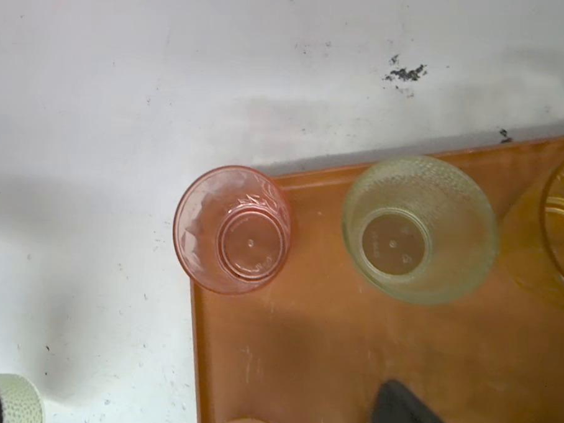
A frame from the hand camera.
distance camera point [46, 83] 14.6 in.
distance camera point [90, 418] 12.6 in.
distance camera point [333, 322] 12.4 in.
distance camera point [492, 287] 12.3 in.
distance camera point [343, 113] 13.5 in.
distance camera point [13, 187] 14.0 in.
